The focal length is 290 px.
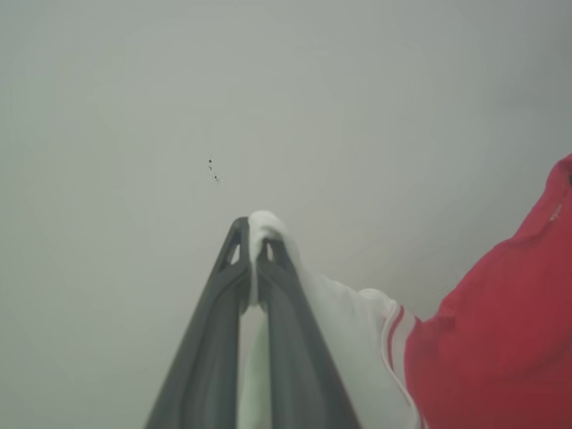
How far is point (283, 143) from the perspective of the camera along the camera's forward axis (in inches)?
19.64

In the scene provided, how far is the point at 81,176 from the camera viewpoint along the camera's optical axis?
389mm

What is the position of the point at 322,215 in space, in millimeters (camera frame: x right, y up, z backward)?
(66, -2, -535)

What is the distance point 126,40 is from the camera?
16.45 inches

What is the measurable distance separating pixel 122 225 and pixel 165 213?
0.200 ft

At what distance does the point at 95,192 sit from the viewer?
390 millimetres

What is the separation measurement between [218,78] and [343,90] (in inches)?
8.67

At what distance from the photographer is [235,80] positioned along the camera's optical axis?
0.467 m

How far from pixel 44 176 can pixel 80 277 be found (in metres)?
0.151

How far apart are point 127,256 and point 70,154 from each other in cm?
17.0

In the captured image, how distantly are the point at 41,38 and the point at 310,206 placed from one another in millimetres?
496

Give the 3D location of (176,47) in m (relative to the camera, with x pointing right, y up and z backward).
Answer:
(-0.174, 0.265, -0.439)

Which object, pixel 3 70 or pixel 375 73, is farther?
pixel 375 73

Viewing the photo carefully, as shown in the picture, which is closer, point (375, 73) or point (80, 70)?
point (80, 70)

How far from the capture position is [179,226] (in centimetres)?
42.8

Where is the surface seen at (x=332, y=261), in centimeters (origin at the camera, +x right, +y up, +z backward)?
(8.5, -8.6, -54.4)

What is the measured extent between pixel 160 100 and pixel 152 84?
0.097ft

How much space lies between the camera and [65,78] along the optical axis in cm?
39.9

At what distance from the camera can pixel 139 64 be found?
426mm

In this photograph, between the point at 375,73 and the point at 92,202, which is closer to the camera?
the point at 92,202

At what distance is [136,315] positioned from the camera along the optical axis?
16.00 inches
